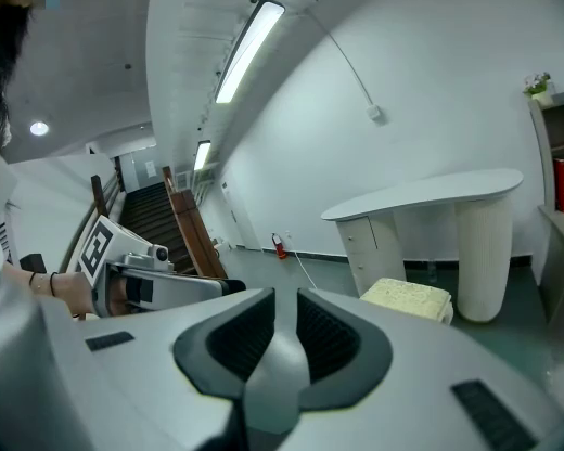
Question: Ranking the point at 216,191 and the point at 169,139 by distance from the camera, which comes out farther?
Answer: The point at 216,191.

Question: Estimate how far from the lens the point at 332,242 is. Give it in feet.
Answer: 5.9 ft.

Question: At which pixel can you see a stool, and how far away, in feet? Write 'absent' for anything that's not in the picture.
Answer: 409,298, 1.8 ft

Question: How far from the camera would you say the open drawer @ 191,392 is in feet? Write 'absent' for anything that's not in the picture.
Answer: absent

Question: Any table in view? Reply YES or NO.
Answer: YES.

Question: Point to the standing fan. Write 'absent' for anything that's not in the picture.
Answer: absent

